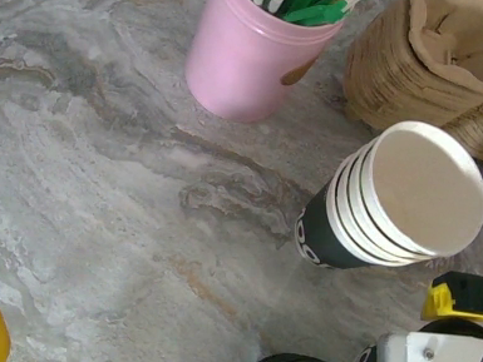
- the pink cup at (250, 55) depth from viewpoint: 379 mm
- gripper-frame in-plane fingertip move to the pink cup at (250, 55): 1 mm to the right, 28 mm down
